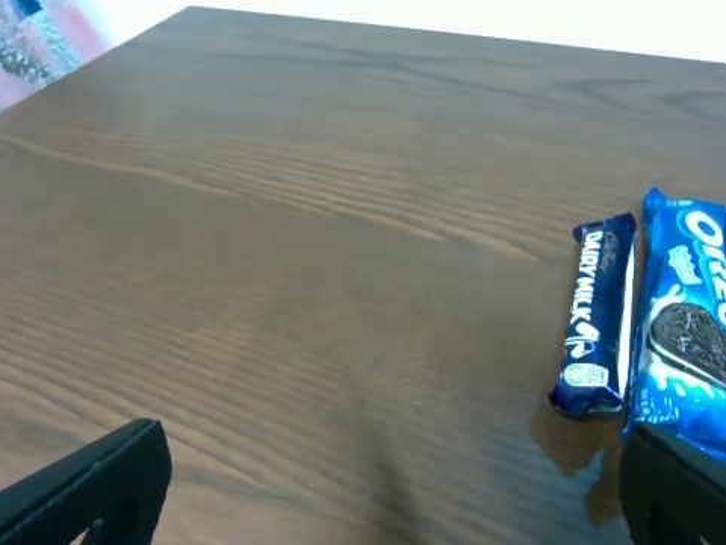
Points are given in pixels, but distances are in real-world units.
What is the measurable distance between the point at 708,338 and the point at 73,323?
335 millimetres

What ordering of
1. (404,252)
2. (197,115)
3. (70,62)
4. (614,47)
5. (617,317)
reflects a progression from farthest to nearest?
(70,62) > (614,47) > (197,115) > (404,252) > (617,317)

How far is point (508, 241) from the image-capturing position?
320 mm

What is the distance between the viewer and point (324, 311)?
0.29 meters

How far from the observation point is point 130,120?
46.3 centimetres

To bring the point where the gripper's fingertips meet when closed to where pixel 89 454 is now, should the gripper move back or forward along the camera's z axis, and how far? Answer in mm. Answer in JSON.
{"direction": "back", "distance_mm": 17}

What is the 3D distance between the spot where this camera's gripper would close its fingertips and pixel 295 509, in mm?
142

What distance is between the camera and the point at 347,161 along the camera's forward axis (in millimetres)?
396

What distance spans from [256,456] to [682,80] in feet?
1.67

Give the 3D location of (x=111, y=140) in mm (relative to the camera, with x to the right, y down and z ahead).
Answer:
(-220, -116, 441)

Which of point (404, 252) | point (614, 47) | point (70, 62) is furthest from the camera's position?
point (70, 62)

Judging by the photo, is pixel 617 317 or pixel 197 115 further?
pixel 197 115

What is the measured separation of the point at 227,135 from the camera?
43.4 cm

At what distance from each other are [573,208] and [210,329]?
25.4cm

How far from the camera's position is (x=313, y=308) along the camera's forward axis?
0.29m

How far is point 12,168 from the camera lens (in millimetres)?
416

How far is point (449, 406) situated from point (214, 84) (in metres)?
0.42

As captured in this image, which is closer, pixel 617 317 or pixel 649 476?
pixel 649 476

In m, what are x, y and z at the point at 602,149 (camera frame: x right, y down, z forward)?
(0.194, -0.100, 0.387)

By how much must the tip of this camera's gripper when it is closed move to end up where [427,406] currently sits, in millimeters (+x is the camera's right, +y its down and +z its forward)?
(28, 33, 148)

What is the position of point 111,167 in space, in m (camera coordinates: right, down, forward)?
(-0.205, -0.086, 0.410)

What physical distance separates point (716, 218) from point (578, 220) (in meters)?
0.08

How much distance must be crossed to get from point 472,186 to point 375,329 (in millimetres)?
148

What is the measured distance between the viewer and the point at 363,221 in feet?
1.12

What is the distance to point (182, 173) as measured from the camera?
1.303 feet

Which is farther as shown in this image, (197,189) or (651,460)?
(197,189)

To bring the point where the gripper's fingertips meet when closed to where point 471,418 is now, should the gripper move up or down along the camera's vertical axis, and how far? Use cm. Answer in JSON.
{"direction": "down", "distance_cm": 3.7}
